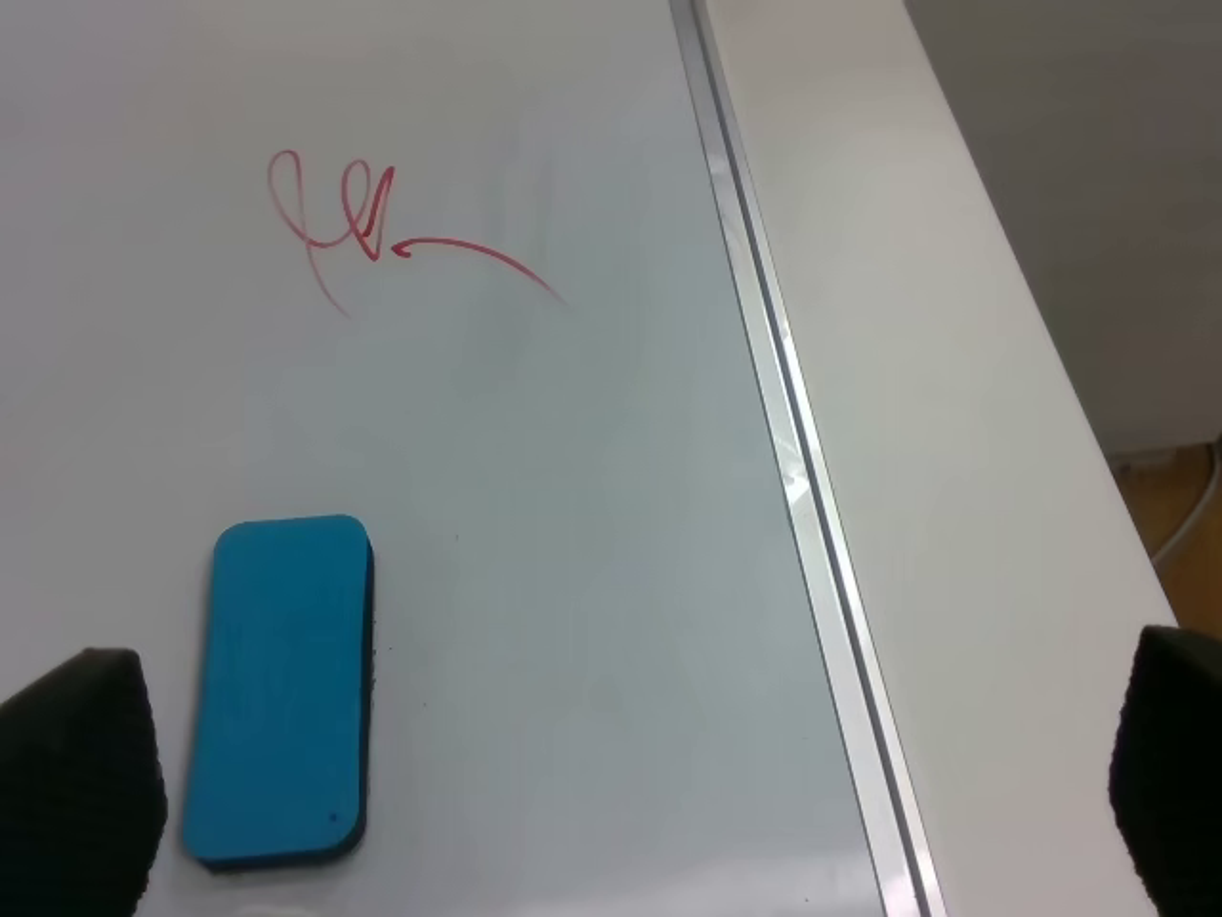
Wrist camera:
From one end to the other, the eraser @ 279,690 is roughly 125 mm.
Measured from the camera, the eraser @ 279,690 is 388 mm away.
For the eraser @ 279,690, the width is 57 mm.
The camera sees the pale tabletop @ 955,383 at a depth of 484 mm.
